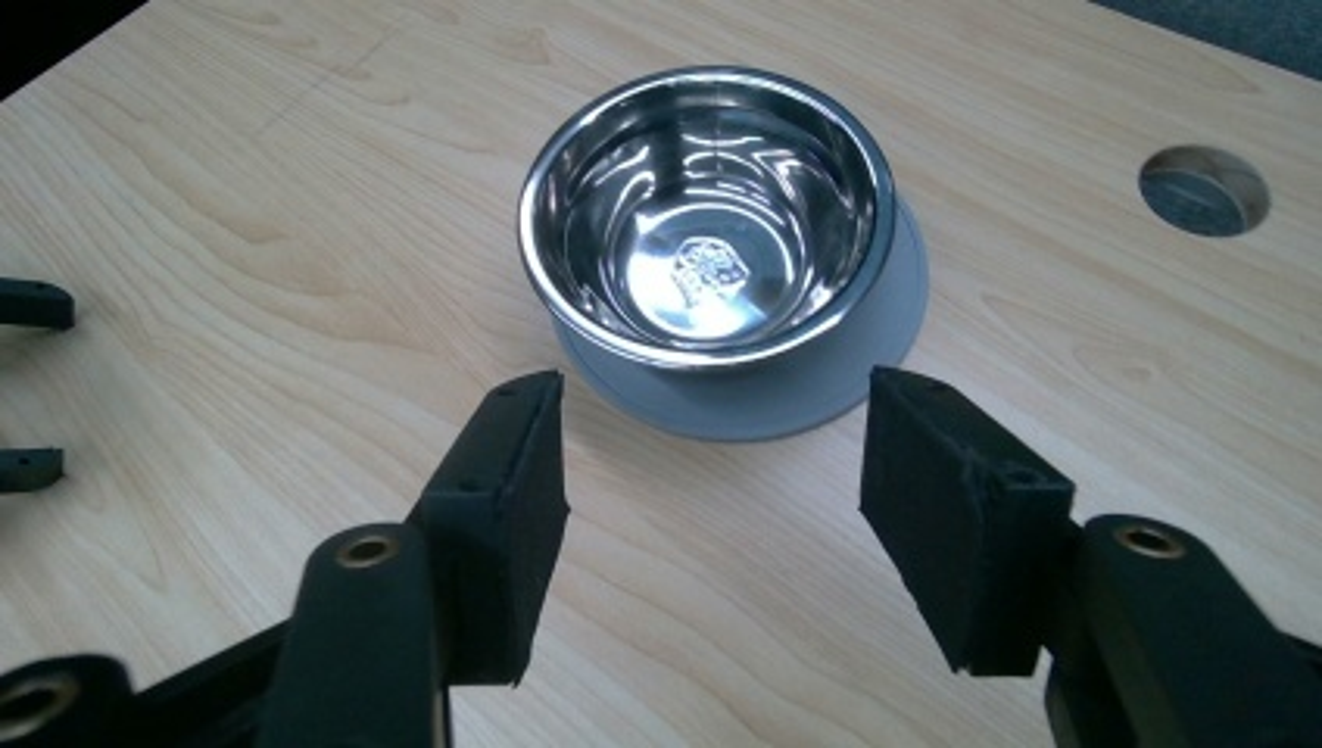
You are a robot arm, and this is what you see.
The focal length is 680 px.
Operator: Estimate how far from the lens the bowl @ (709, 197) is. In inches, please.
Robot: Approximately 11.8 inches
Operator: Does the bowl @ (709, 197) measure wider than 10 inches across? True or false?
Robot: False
